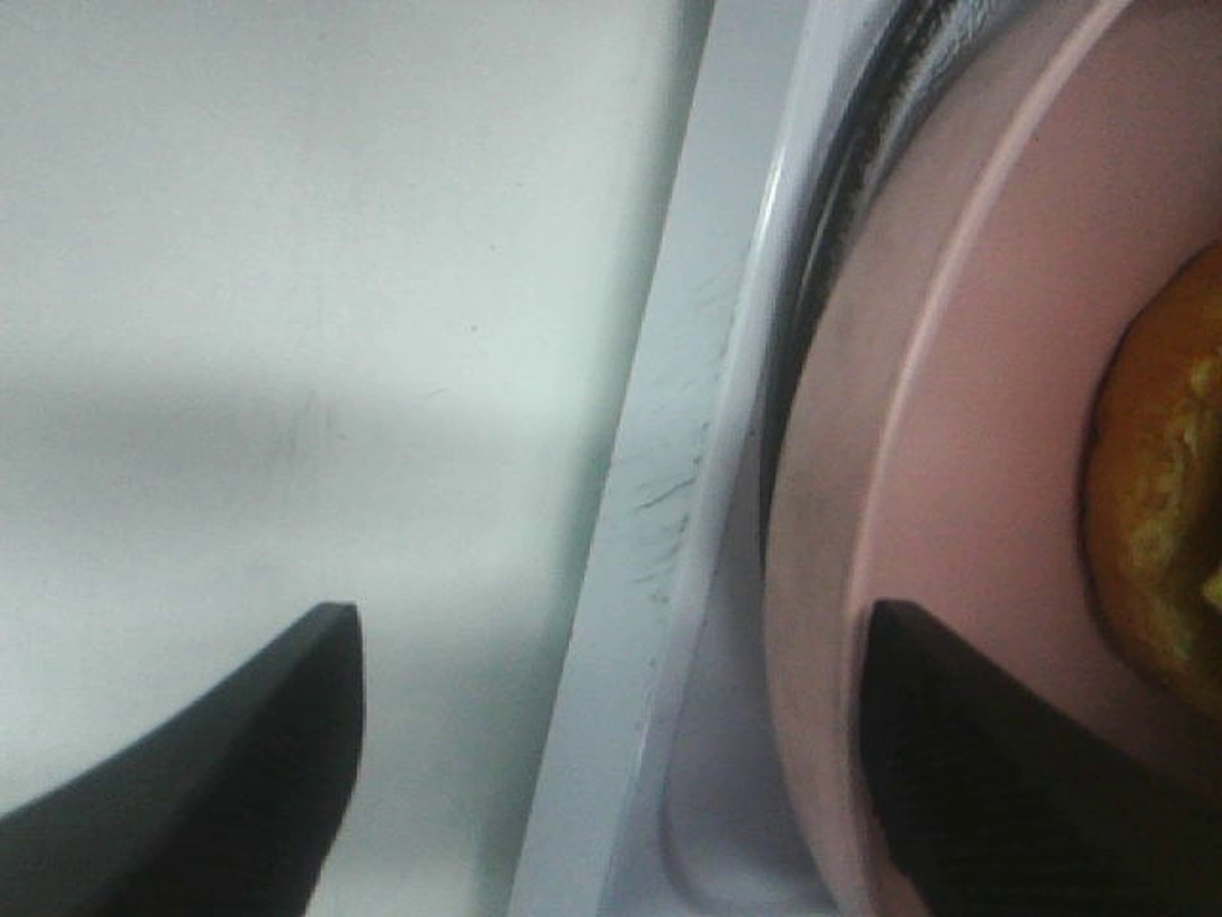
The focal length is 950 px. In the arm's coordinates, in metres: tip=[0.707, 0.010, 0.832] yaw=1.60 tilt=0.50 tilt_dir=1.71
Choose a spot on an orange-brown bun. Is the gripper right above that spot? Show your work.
Orange-brown bun: pixel (1156, 449)
Going straight down, the gripper lands at: (415, 478)
Error right in the image: about 0.112 m
Error up in the image: about 0.010 m
Image right, in the arm's axes = (cos(yaw), sin(yaw)) = (cos(1.60), sin(1.60)) = (-0.029, 1.000)
Image up, in the arm's axes = (-sin(yaw), cos(yaw)) = (-1.000, -0.029)
Move = error right * image right + error up * image up = 0.112 * (-0.029, 1.000) + 0.010 * (-1.000, -0.029) = (-0.013, 0.112) m
New position = tip + move = (0.707, 0.010) + (-0.013, 0.112) = (0.694, 0.122) m
Distance to move = sqrt((-0.013)^2 + 0.112^2) = 0.113 m
Lined up (within 0.02 m)? 0.113 >= 0.02, so no
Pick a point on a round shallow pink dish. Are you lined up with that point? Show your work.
Round shallow pink dish: pixel (1054, 190)
Going straight down, the gripper lands at: (415, 478)
Error right in the image: about 0.102 m
Error up in the image: about 0.054 m
Image right, in the arm's axes = (cos(yaw), sin(yaw)) = (cos(1.60), sin(1.60)) = (-0.029, 1.000)
Image up, in the arm's axes = (-sin(yaw), cos(yaw)) = (-1.000, -0.029)
Move = error right * image right + error up * image up = 0.102 * (-0.029, 1.000) + 0.054 * (-1.000, -0.029) = (-0.057, 0.100) m
New position = tip + move = (0.707, 0.010) + (-0.057, 0.100) = (0.650, 0.110) m
Distance to move = sqrt((-0.057)^2 + 0.100^2) = 0.115 m
Lined up (within 0.02 m)? 0.115 >= 0.02, so no
